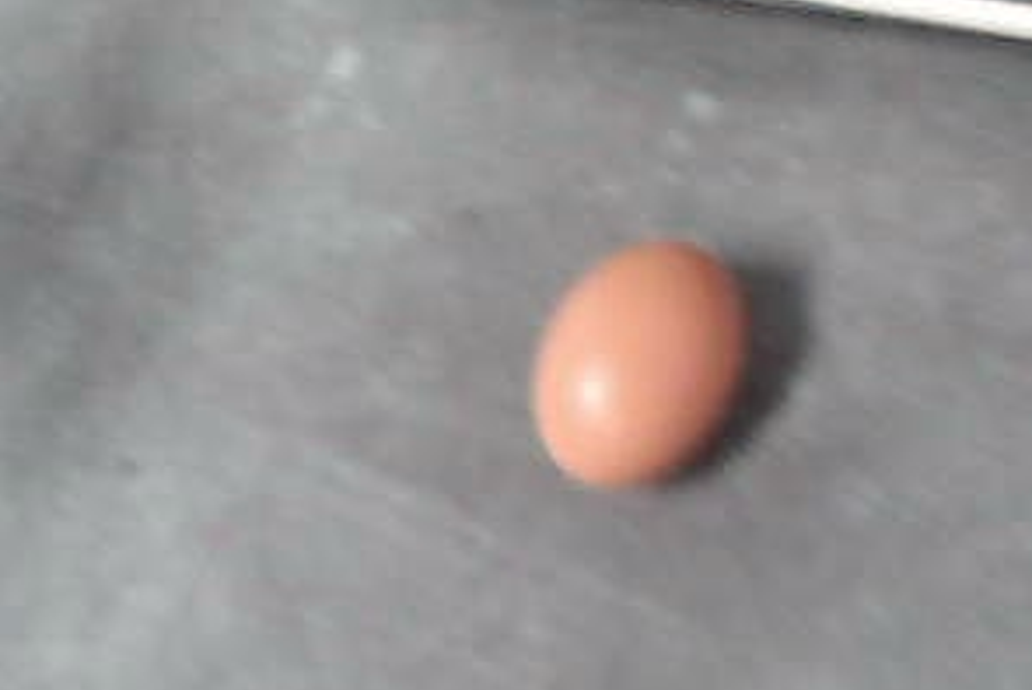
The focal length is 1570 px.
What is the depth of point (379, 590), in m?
0.39
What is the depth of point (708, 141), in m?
0.40
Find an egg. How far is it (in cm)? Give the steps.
Position in the image: (638, 359)
Endpoints: (640, 243), (640, 481)
Size in the image = 481 − 243 = 238 px
Real size ≈ 5.5 cm
Depth = focal length × real size ÷ size in the image = 1570 × 5.5 ÷ 238 = 36.3 cm
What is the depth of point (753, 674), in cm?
34.1
